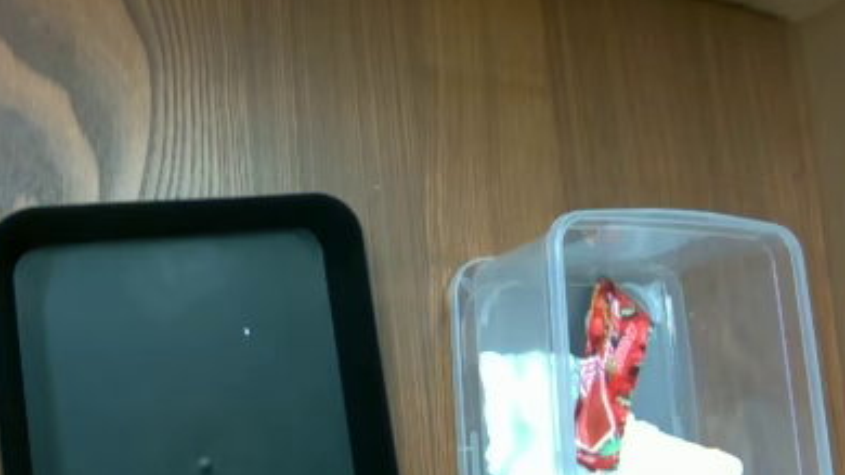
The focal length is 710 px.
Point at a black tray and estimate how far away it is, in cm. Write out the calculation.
Position in the image: (196, 419)
Edge pixels: (2, 464), (388, 424)
Apparent size = sqrt((388 - 2)^2 + (464 - 424)^2) = 388 px
Physical size: about 19.9 cm
Distance = focal length * physical size / apparent size = 710 * 19.9 / 388 = 36.4 cm
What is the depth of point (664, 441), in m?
0.465
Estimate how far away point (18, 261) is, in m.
0.356
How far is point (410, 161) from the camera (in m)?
0.447
